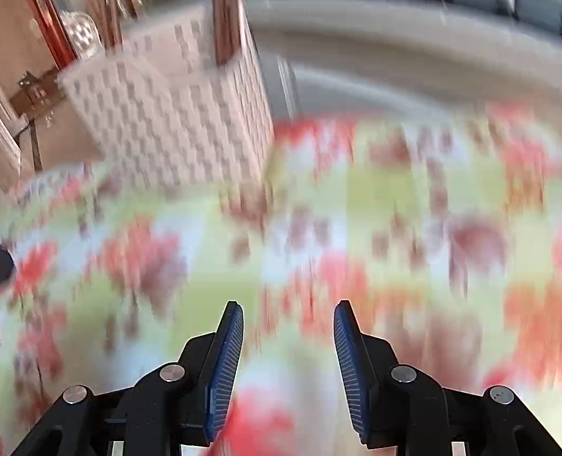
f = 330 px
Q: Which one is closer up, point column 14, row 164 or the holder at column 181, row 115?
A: It looks like the holder at column 181, row 115 is nearer.
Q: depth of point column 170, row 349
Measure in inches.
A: Maybe 7.8 in.
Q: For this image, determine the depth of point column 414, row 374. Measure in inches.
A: About 2.9 in.
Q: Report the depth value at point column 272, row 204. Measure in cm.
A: Roughly 26.4 cm from the viewpoint.
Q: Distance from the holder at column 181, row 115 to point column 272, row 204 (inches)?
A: Looks like 4.0 in.
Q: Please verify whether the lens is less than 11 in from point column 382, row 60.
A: no
